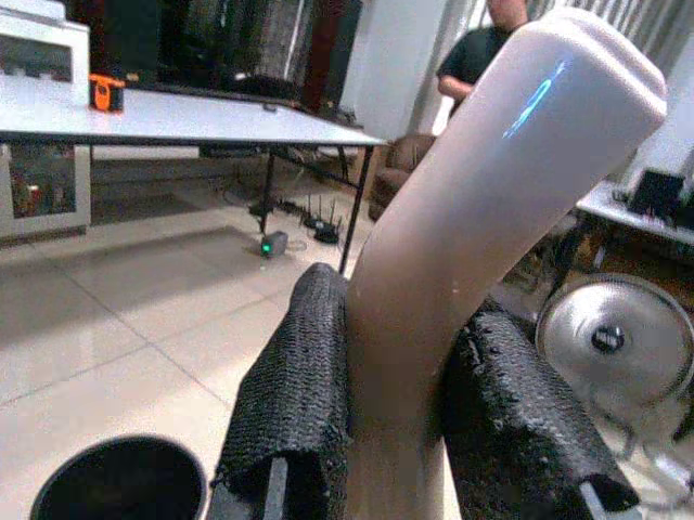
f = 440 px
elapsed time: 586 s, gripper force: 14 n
How much farther off is point (591, 327) than point (632, 116)? Use centimetres.
Answer:
By about 126.7 centimeters.
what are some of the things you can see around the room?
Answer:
table, cabinet, fan, person, tiled floor
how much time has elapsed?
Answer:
586 s
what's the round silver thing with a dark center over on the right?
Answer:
looks like a floor fan
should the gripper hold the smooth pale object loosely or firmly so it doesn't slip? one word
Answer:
firmly
Give the depth of the spot seen at (476, 228) relative to the camera. Use centimetres.
Answer:
The spot seen at (476, 228) sits about 6.7 centimeters away.
Using depth, how far is point (465, 217) from the spot seen at (476, 228)? Use centimetres.
Answer:
About 0.2 centimeters, straight-line.
Camera distance of point (361, 302)? Use centimetres.
Answer:
Estimated at 7.5 centimeters.
